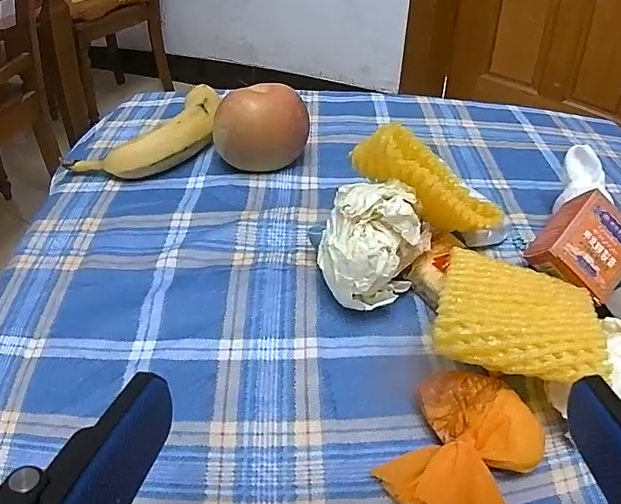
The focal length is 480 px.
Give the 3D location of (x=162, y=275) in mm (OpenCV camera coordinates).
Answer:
(-88, 14, 272)

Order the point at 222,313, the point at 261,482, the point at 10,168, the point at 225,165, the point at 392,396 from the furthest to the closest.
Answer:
the point at 10,168 → the point at 225,165 → the point at 222,313 → the point at 392,396 → the point at 261,482

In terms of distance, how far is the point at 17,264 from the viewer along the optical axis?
276 millimetres

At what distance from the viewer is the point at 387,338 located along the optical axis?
0.240 m

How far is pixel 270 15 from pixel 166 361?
63.01 inches

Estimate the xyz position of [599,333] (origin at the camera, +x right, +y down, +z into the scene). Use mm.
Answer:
(126, 37, 178)

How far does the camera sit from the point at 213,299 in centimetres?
25.9

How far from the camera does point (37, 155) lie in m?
1.506

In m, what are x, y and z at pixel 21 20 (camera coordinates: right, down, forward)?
(-0.657, -0.495, 0.811)

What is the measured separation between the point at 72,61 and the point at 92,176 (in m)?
1.083

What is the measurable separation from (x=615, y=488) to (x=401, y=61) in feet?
5.051

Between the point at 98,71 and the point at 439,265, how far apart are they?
232.8 centimetres

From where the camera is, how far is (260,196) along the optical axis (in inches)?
13.16

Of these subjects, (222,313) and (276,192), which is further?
(276,192)

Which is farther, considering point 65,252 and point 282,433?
point 65,252

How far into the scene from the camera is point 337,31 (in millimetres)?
1477

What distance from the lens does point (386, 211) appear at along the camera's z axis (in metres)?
0.228

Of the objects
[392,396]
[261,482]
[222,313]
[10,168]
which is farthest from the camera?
[10,168]

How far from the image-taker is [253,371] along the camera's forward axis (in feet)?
0.740

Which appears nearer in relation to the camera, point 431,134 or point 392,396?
point 392,396

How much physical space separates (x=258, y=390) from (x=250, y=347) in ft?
0.087

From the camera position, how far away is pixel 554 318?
7.42 inches

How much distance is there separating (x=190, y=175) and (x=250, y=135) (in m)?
0.065
